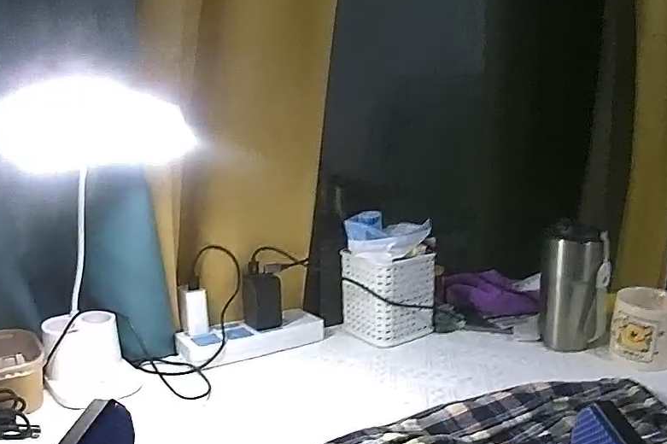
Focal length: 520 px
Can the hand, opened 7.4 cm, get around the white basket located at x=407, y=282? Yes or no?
no
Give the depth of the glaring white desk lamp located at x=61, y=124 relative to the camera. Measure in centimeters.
36.7 cm
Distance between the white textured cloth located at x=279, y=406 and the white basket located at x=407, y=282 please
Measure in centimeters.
23.5 cm
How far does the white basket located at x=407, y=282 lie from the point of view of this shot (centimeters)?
65.7 cm
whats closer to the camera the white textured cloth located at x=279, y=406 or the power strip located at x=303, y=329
the white textured cloth
